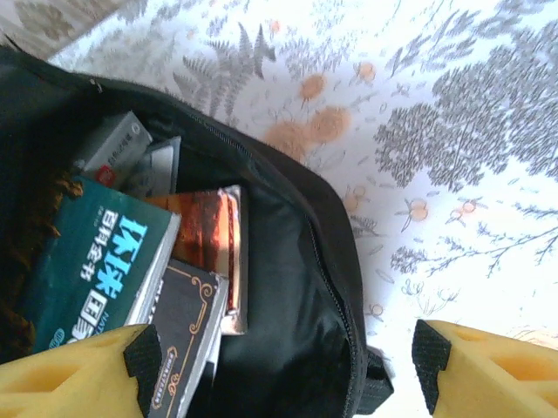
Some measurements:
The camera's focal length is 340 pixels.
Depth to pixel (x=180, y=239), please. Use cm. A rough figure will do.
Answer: 26 centimeters.
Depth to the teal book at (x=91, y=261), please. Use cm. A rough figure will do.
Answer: 23 centimeters.
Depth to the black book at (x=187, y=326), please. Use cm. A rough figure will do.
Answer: 22 centimeters.
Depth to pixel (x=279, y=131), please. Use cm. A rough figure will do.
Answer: 29 centimeters.
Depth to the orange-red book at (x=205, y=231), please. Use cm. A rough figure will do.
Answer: 25 centimeters.
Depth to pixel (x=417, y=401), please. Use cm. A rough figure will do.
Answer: 21 centimeters.
